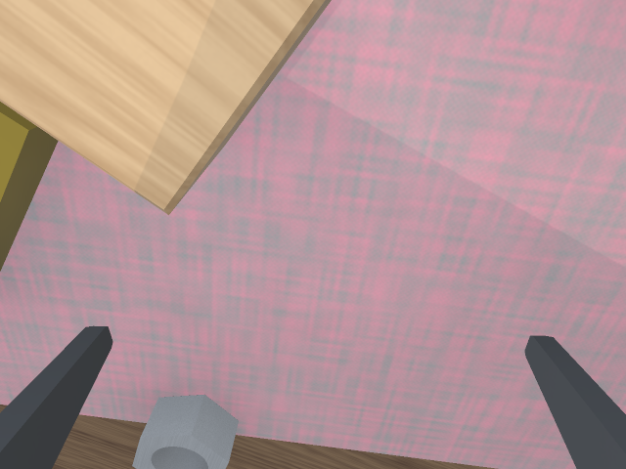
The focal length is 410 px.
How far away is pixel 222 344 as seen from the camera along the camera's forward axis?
142mm

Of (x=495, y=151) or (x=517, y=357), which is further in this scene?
(x=517, y=357)

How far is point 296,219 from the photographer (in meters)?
0.116

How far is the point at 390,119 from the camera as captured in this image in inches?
3.98

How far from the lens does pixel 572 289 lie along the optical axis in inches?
4.83

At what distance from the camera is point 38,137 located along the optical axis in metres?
0.097

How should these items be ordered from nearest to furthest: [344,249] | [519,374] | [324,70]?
[324,70]
[344,249]
[519,374]

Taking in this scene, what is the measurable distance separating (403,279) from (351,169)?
0.039 m

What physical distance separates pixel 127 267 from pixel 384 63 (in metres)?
0.095

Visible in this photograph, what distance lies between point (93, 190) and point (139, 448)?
0.094m

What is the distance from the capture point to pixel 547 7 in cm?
8.8

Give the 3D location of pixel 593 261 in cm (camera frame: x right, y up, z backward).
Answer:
(8.0, -0.8, -11.7)

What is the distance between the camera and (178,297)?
133mm

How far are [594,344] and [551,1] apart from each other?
0.104 meters

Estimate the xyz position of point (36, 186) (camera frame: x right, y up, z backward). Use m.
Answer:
(-0.077, 0.014, -0.114)

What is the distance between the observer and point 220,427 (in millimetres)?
152
